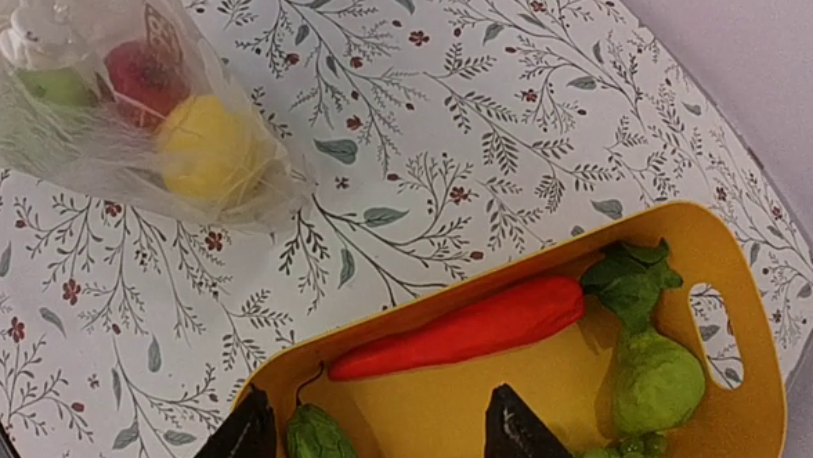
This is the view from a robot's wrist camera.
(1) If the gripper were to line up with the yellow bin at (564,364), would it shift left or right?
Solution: right
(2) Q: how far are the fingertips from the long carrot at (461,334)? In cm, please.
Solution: 20.1 cm
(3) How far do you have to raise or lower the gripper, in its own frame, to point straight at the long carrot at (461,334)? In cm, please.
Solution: 12.7 cm down
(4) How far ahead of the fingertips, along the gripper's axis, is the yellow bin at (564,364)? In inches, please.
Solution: 6.0 in
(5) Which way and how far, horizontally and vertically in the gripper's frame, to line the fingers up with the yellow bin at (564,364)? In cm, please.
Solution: 14.0 cm right / 17.3 cm down
